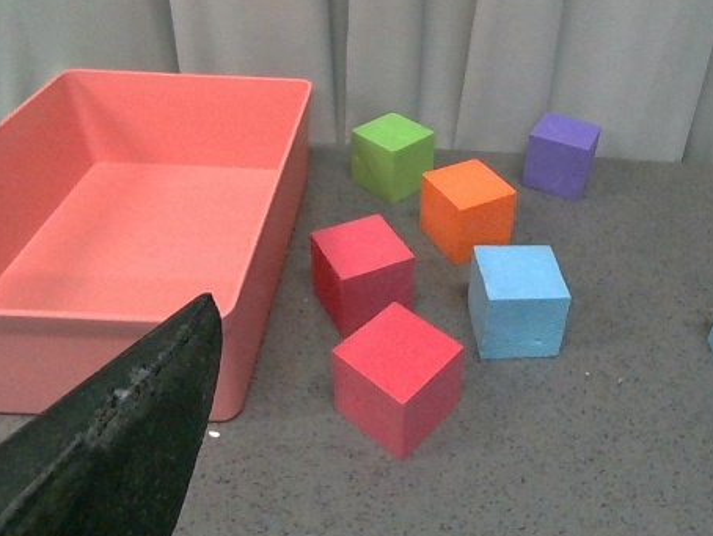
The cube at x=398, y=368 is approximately 3 in in width.
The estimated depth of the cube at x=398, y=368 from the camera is 15 in.
